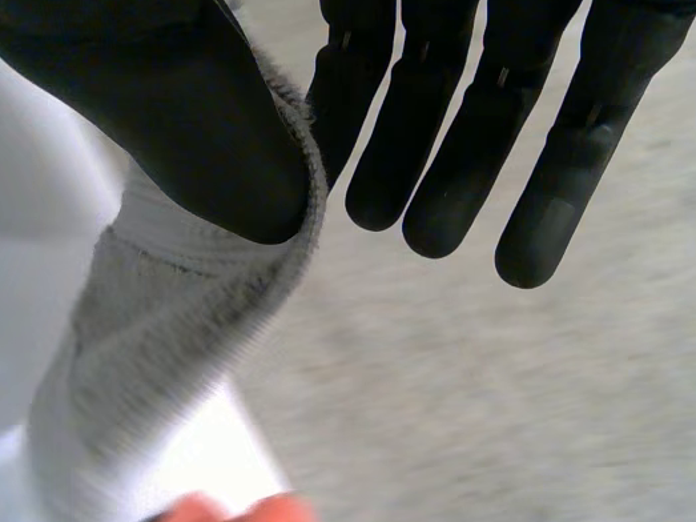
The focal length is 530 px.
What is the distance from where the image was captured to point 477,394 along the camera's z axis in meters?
0.630

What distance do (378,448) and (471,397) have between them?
0.133 metres

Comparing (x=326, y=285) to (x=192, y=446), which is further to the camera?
(x=326, y=285)

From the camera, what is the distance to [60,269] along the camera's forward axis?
481mm

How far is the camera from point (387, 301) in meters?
0.640

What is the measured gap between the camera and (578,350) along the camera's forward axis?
610 millimetres

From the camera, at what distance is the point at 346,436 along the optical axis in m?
0.656

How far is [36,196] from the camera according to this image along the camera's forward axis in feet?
1.652

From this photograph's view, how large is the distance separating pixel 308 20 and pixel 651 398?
0.609 metres

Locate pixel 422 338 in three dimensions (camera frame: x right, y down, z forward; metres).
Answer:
(0.091, 0.095, 0.636)

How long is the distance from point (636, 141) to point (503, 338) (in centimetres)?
27.4

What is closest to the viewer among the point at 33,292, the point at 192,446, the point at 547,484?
the point at 33,292

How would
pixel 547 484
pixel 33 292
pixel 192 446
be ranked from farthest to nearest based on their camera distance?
pixel 547 484, pixel 192 446, pixel 33 292

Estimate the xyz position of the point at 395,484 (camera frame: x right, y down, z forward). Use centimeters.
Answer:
(6.0, 28.0, 65.0)

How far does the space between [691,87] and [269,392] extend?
61.5 centimetres

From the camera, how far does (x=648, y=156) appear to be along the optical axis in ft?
1.929

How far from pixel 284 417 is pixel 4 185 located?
39.7 cm

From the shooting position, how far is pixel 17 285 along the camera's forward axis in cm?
42.2

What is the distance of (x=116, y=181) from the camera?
673mm

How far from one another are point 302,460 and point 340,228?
0.979ft

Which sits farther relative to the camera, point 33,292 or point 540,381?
point 540,381

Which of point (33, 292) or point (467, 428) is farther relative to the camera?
point (467, 428)

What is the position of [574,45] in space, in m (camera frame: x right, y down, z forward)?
(0.260, -0.247, 0.593)
